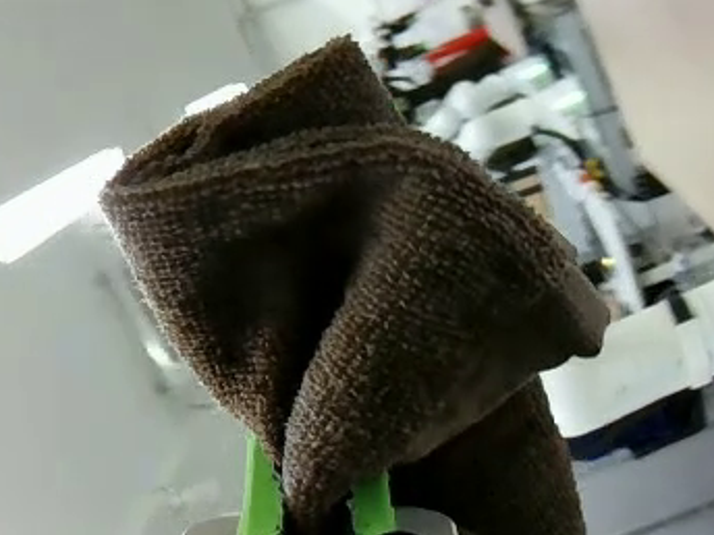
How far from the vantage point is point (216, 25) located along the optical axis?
5.12 meters

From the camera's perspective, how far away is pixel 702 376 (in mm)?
857

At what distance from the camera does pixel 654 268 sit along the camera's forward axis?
2.44m

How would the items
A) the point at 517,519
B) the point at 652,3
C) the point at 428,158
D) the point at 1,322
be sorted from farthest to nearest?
the point at 1,322 → the point at 652,3 → the point at 517,519 → the point at 428,158

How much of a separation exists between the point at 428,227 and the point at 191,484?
2.98m

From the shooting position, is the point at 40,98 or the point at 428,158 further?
the point at 40,98

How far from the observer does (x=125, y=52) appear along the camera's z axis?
367.1 cm

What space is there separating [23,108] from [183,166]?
2.93 m

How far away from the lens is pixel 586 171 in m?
2.49

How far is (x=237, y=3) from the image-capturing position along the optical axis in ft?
18.78

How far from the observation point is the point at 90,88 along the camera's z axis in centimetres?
323.5

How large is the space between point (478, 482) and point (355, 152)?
0.07 m

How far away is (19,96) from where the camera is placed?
2.69 metres

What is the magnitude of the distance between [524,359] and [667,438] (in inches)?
127.51

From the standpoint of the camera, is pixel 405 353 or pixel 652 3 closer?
pixel 405 353

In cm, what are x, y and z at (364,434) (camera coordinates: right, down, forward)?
(0.1, 2.6, 11.4)

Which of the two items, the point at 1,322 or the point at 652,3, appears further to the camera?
the point at 1,322

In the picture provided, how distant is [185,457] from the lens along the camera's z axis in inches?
114.95

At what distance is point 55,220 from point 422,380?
279.4 cm

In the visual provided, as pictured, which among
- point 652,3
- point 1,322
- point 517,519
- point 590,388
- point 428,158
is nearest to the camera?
point 428,158

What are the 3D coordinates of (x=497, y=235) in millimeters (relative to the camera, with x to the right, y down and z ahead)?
(21, -5, 111)

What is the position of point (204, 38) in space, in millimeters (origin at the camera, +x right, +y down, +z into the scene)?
(-1000, -1525, 4798)

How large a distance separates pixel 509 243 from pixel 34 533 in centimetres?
228.4
